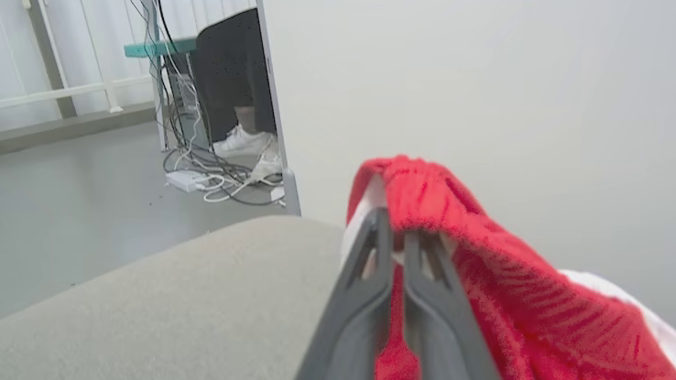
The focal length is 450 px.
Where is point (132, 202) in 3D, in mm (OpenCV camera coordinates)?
(-714, 45, 1659)

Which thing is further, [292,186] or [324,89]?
[292,186]

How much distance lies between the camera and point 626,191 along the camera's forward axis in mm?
513

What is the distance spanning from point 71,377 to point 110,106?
2718 millimetres

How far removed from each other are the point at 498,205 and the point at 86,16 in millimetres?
2658

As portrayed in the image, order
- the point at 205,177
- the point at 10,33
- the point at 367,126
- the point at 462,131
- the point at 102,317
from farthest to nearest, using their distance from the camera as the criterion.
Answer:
1. the point at 10,33
2. the point at 205,177
3. the point at 367,126
4. the point at 462,131
5. the point at 102,317

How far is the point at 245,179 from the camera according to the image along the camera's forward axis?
1.692 metres

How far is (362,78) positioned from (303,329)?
56.1 centimetres

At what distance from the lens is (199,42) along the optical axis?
6.137 ft

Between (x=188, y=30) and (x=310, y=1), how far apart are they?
160.1cm

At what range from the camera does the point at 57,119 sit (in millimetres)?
2659

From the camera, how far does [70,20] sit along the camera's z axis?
2552 millimetres

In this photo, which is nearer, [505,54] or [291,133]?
[505,54]

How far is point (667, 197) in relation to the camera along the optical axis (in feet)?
1.570

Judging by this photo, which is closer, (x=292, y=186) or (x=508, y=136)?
(x=508, y=136)

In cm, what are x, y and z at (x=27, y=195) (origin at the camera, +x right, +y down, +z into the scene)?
(-118.0, 2.2, 184.7)

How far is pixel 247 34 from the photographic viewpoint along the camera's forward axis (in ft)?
6.049

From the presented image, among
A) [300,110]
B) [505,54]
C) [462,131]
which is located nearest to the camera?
[505,54]

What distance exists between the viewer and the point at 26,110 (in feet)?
8.383

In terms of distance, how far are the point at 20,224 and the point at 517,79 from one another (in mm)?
1654

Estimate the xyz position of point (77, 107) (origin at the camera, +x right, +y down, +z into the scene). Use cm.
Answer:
(-145.7, -46.4, 270.1)

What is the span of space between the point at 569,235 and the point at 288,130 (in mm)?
678

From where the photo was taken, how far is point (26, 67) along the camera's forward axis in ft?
8.173
